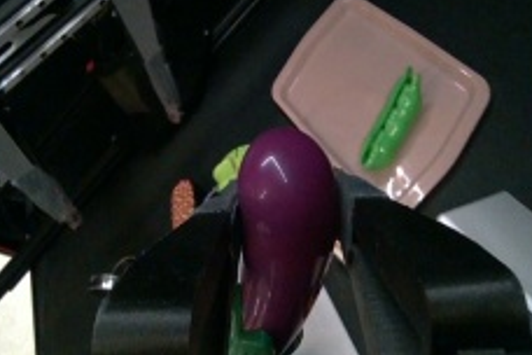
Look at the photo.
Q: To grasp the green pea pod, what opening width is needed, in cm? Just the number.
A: 2.8
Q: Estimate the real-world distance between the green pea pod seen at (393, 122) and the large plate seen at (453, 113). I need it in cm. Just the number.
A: 5.9
